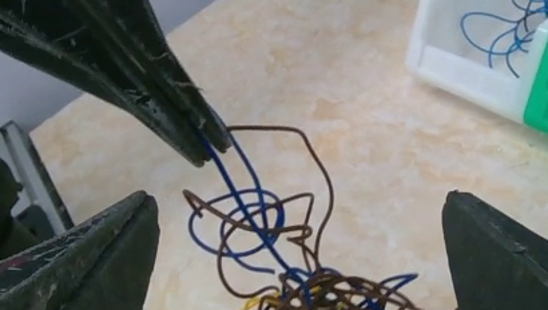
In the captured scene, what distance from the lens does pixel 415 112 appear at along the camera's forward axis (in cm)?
48.3

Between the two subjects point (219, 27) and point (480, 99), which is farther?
point (219, 27)

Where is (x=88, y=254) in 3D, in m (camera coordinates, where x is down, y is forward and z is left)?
(0.018, 0.107, 0.033)

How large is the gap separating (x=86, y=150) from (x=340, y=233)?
34.4 cm

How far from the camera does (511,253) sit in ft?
0.325

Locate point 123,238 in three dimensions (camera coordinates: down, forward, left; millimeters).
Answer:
(17, 124, 31)

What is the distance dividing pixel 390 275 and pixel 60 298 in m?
0.321

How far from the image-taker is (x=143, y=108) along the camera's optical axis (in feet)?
0.506

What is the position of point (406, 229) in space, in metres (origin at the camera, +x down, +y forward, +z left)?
(0.053, 0.409, -0.095)

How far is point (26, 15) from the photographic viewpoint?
0.436 ft

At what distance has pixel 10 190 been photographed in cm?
47.3

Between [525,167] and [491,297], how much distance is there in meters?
0.322

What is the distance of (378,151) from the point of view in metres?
0.472

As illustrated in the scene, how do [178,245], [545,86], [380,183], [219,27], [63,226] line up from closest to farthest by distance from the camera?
[545,86] < [380,183] < [178,245] < [63,226] < [219,27]

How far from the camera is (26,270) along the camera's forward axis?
9.6 centimetres

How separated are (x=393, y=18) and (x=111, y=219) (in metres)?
0.520

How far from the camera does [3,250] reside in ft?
1.581

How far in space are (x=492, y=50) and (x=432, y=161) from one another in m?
0.121

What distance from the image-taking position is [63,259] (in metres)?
0.099

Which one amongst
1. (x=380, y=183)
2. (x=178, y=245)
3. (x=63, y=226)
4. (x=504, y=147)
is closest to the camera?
(x=504, y=147)

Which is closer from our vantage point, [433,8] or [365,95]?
[433,8]

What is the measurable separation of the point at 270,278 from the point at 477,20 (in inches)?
10.93

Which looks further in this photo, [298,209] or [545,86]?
[298,209]
